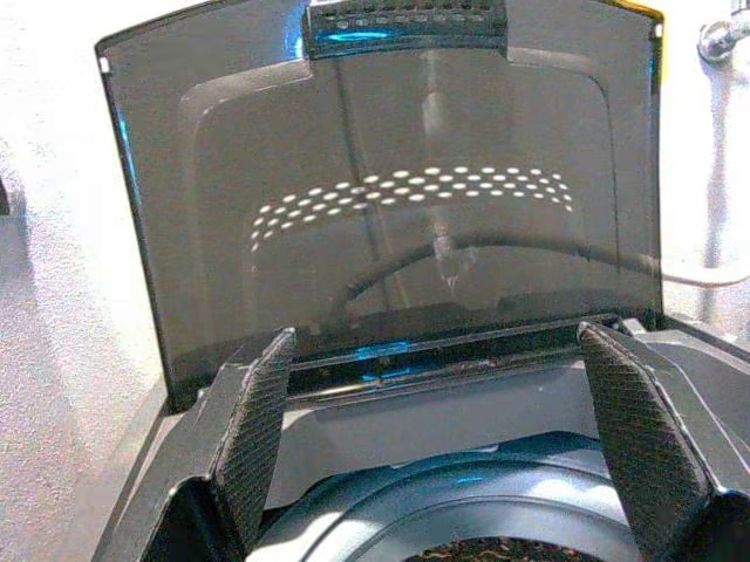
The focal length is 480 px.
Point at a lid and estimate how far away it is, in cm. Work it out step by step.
Pixel: (366, 175)
Endpoints: (133, 211), (656, 123)
Span in pixels = √((656 - 133)² + (211 - 123)²) = 530 px
True span ≈ 43.4 cm
Distance from the camera = focal length · true span / span in pixels = 480 · 43.4 / 530 = 39.3 cm
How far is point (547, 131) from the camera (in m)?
0.39
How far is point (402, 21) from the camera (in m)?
0.35
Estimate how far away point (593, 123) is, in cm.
39.8
